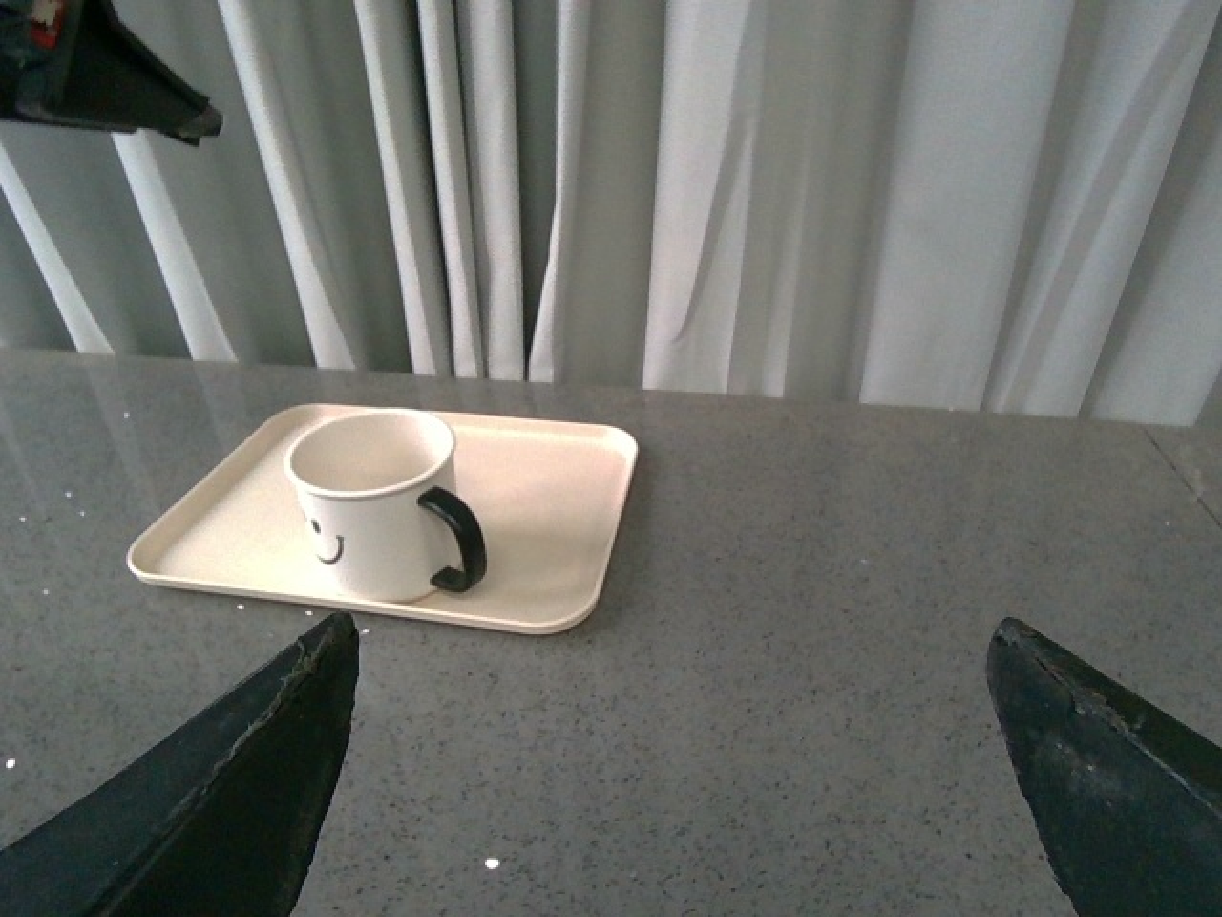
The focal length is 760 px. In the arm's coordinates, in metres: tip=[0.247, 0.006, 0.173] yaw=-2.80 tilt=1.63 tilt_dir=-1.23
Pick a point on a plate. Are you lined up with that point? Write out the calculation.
Plate: pixel (556, 497)
Going straight down, the gripper lands: below the image
Offset right in the image ≈ -0.054 m
Offset up in the image ≈ 0.398 m
Image right, in the arm's axes = (cos(yaw), sin(yaw)) = (cos(-2.80), sin(-2.80)) = (-0.942, -0.335)
Image up, in the arm's axes = (-sin(yaw), cos(yaw)) = (0.335, -0.942)
Move = offset right × image right + offset up × image up = -0.054 × (-0.942, -0.335) + 0.398 × (0.335, -0.942) = (0.184, -0.357) m
Goal = tip + move = (0.247, 0.006) + (0.184, -0.357) = (0.431, -0.351) m
Distance to move = √(0.184² + (-0.357)²) = 0.402 m
Lined up (within 0.02 m)? 0.402 ≥ 0.02, so no
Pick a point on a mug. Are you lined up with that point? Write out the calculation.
Mug: pixel (373, 505)
Going straight down, the gripper lands: below the image
Offset right in the image ≈ -0.139 m
Offset up in the image ≈ 0.270 m
Image right, in the arm's axes = (cos(yaw), sin(yaw)) = (cos(-2.80), sin(-2.80)) = (-0.942, -0.335)
Image up, in the arm's axes = (-sin(yaw), cos(yaw)) = (0.335, -0.942)
Move = offset right × image right + offset up × image up = -0.139 × (-0.942, -0.335) + 0.270 × (0.335, -0.942) = (0.221, -0.208) m
Goal = tip + move = (0.247, 0.006) + (0.221, -0.208) = (0.468, -0.202) m
Distance to move = √(0.221² + (-0.208)²) = 0.303 m
Lined up (within 0.02 m)? 0.303 ≥ 0.02, so no
